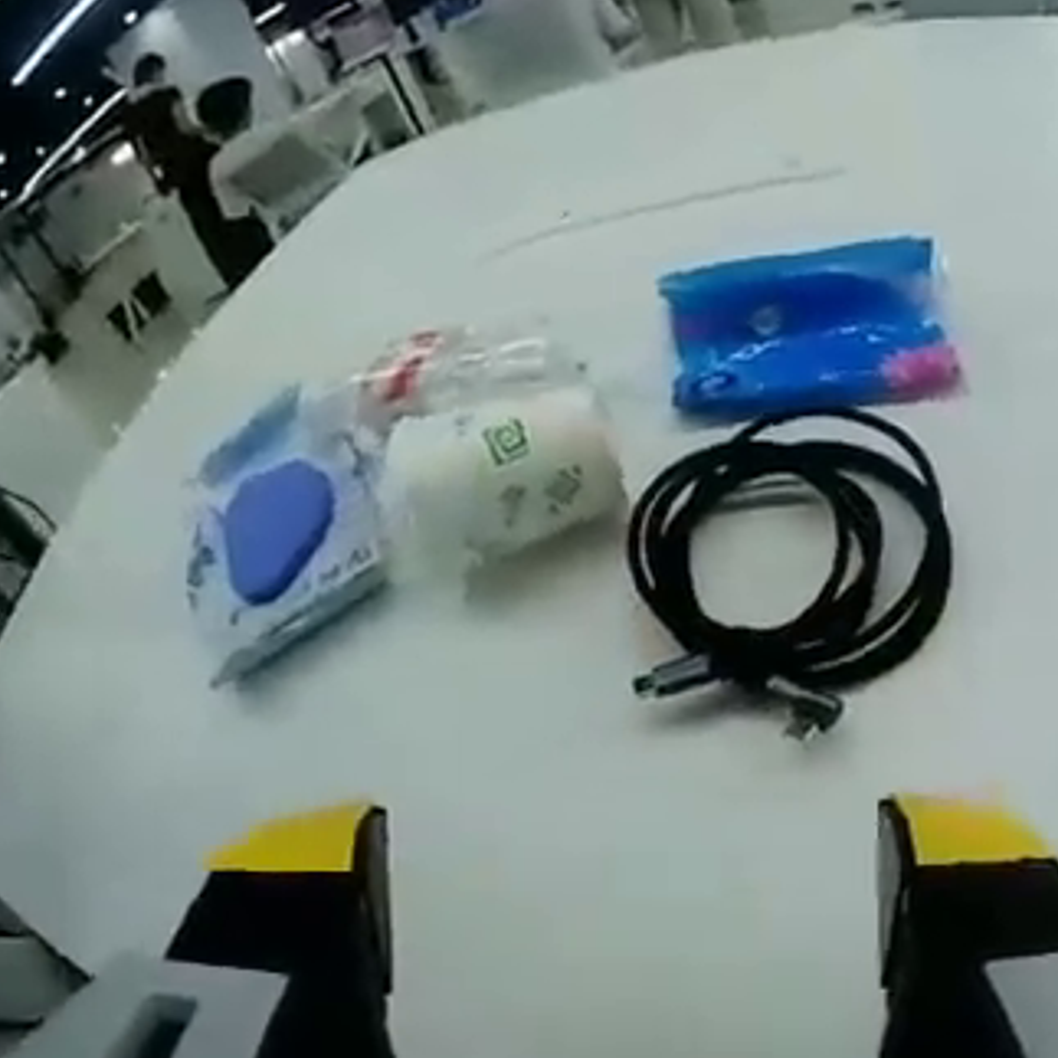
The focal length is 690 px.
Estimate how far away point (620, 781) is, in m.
0.208
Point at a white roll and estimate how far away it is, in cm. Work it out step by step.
Pixel: (489, 479)
Edges: (388, 503), (613, 456)
Size in the image = sqrt((613 - 388)^2 + (503 - 456)^2) = 230 px
True size ≈ 8.8 cm
Depth = focal length * true size / size in the image = 690 * 8.8 / 230 = 26.4 cm
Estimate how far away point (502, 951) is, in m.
0.179
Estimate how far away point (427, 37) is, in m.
2.690
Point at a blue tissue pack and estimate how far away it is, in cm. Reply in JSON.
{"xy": [836, 325], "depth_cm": 29.7}
